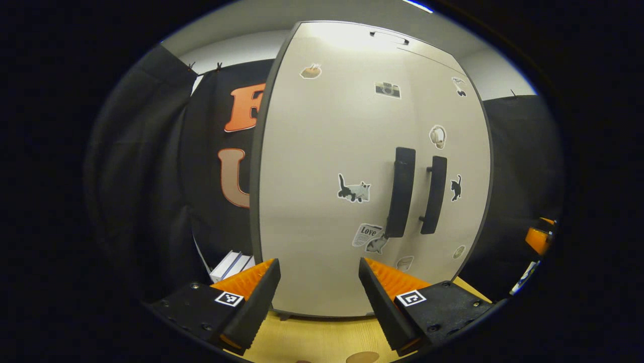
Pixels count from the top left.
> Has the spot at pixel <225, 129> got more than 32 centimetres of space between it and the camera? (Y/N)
Y.
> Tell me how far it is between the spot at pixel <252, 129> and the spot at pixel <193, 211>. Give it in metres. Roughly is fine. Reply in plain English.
A string stretched from the spot at pixel <252, 129> to the spot at pixel <193, 211> would measure 0.62 metres.
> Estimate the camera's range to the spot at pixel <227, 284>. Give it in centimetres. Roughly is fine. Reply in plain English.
Seen from the camera, the spot at pixel <227, 284> lies at a depth of 8 centimetres.
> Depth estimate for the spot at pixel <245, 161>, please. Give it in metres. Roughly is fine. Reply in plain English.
From the viewpoint of this photo, the spot at pixel <245, 161> is 0.72 metres away.
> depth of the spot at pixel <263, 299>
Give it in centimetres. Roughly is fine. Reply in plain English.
From where the picture was taken, the spot at pixel <263, 299> is about 8 centimetres away.
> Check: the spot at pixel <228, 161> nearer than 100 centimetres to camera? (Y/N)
Y.
